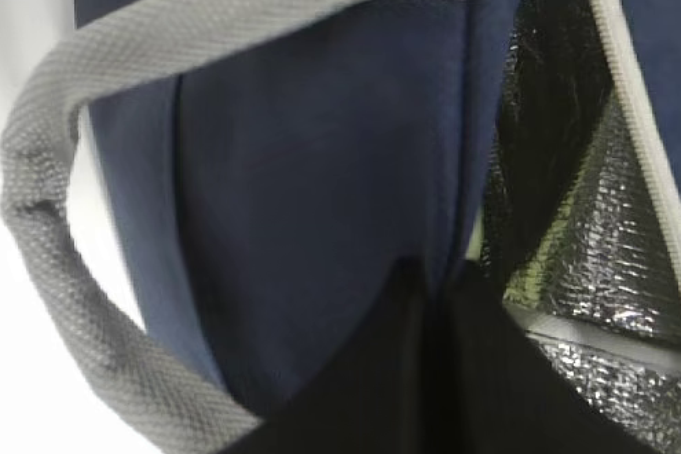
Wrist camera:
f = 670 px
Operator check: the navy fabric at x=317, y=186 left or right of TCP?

left

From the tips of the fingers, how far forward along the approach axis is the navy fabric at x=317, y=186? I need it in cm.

2.0cm

